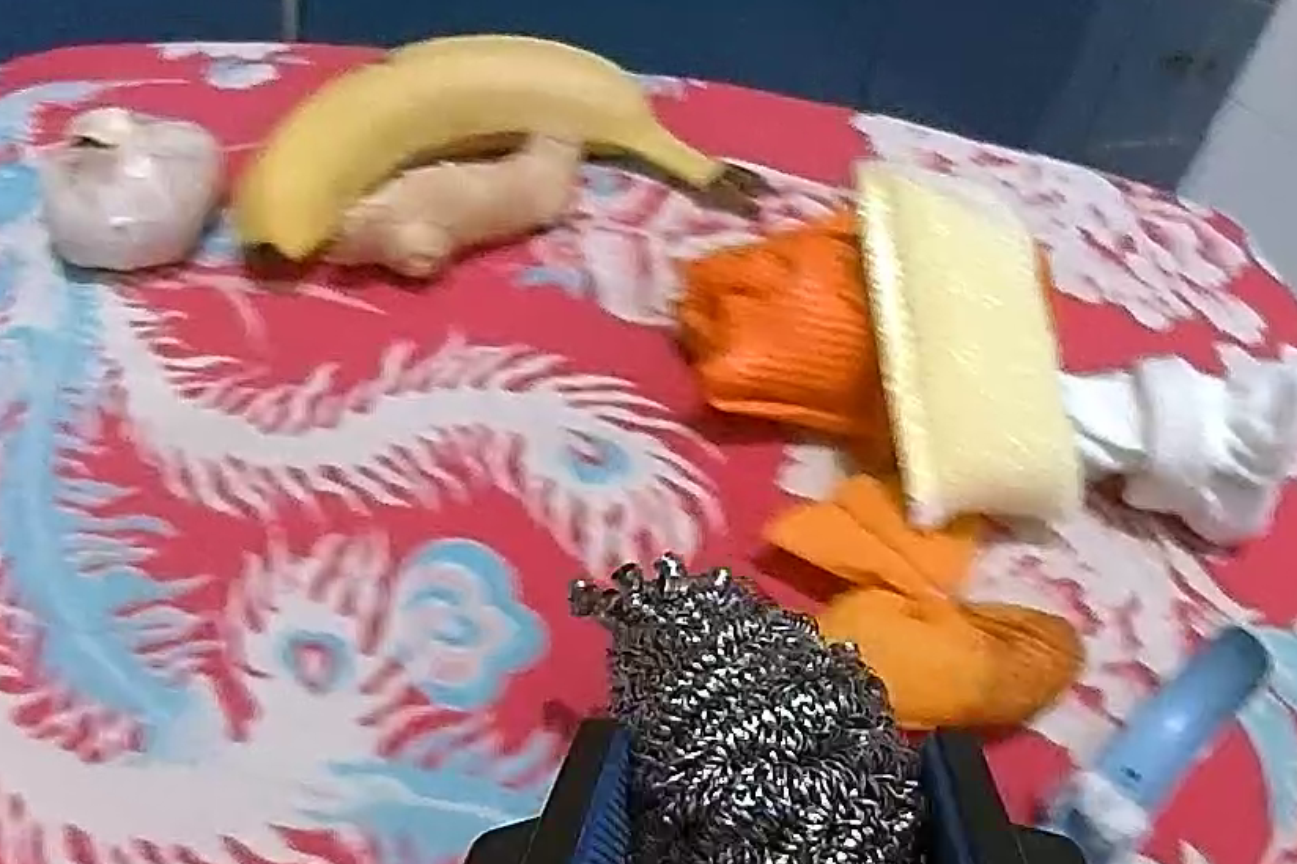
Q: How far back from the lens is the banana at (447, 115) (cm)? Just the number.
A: 26.8
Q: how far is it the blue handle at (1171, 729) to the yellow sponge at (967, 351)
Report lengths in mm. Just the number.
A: 98
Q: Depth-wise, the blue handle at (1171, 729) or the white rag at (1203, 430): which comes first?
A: blue handle
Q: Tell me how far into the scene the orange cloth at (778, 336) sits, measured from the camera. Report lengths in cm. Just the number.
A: 22.7
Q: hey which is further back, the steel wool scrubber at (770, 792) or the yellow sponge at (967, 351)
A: yellow sponge
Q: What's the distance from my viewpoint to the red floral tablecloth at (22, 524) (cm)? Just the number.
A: 16.7
